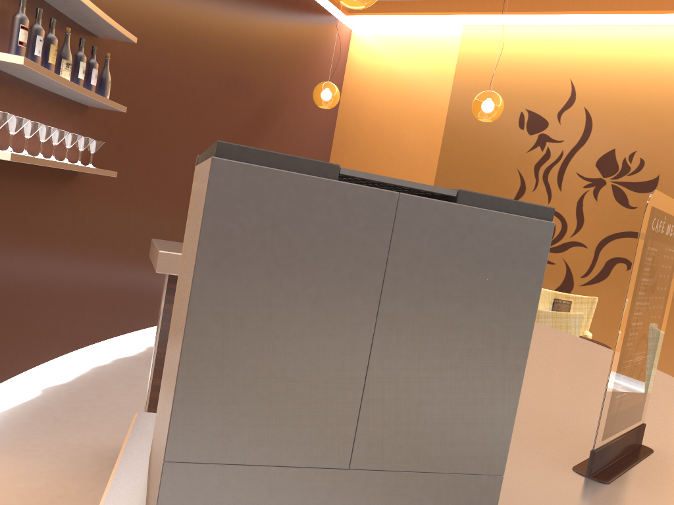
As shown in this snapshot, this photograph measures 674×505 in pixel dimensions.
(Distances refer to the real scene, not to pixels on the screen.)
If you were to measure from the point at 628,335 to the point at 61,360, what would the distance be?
13.7 ft

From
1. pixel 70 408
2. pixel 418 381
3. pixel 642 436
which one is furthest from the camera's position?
pixel 70 408

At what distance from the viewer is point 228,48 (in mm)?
5553

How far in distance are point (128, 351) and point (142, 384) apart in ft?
2.59

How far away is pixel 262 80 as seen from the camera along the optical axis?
6.21 meters

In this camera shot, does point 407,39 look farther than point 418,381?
Yes

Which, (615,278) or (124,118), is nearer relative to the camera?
(124,118)

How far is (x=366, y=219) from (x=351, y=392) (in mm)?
129

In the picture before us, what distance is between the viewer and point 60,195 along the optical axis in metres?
3.64

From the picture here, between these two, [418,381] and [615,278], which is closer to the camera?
[418,381]

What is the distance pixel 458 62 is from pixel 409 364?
716 cm

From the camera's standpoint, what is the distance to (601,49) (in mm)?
6293

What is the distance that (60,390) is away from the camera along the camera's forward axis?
3656mm

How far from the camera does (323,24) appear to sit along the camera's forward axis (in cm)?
711

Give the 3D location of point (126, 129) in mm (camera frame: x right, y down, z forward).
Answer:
(-1555, -905, 4303)

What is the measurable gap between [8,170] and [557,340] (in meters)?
2.78

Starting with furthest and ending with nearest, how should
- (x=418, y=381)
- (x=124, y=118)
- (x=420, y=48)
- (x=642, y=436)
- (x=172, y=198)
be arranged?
(x=420, y=48) → (x=172, y=198) → (x=124, y=118) → (x=642, y=436) → (x=418, y=381)

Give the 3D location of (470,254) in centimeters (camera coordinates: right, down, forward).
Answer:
(10, 0, 44)

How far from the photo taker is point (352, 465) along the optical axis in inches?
17.2

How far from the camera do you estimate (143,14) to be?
13.9 ft

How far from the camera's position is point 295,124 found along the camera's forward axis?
6977 millimetres

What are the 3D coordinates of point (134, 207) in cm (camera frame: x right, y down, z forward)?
(-160, -36, 462)

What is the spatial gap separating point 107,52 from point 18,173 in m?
1.01
